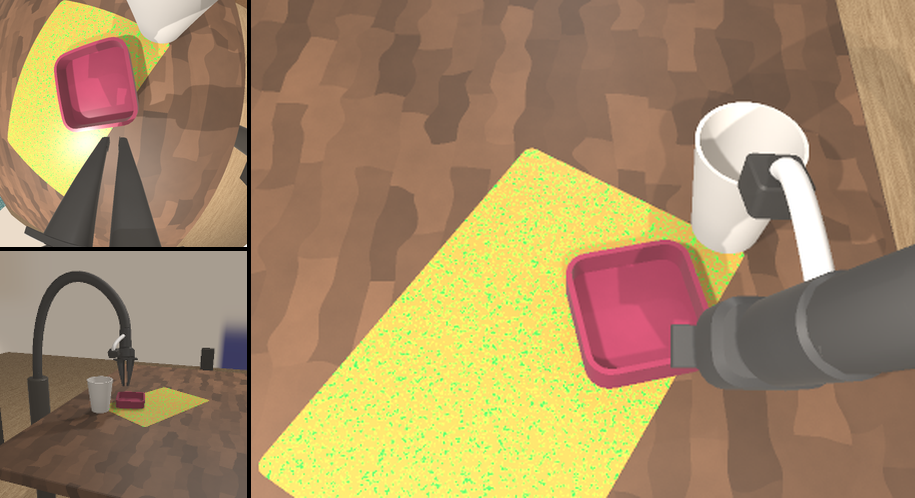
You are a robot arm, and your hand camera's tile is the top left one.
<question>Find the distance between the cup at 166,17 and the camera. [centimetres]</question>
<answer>6.5</answer>
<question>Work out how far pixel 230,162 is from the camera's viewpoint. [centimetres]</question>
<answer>95.4</answer>
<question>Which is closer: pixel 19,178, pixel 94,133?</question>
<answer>pixel 94,133</answer>
